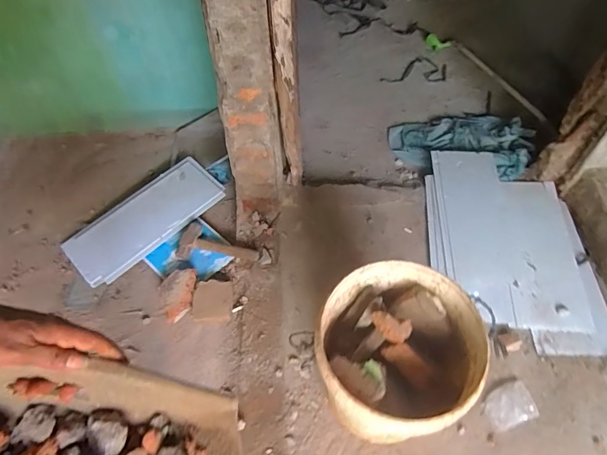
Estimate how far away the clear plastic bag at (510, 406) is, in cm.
100.7
